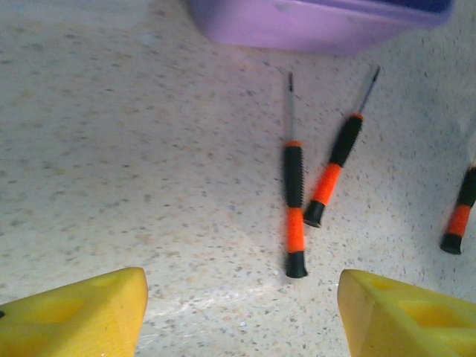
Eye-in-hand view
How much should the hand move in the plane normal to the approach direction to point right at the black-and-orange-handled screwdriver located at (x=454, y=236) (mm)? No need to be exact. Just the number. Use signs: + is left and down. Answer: -203, 101
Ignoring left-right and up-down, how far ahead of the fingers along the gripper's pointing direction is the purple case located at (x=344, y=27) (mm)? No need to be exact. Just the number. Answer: 120
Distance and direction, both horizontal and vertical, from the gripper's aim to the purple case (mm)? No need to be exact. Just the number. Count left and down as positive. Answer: -58, -75
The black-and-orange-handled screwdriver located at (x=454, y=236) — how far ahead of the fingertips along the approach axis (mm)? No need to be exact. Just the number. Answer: 155
